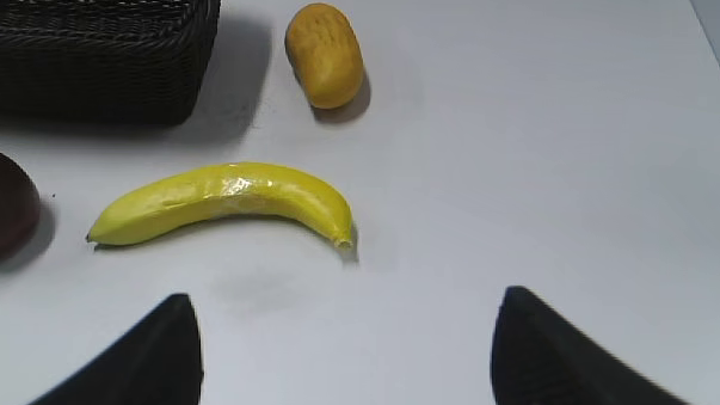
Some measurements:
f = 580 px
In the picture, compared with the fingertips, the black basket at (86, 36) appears higher.
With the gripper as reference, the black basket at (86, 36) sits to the left.
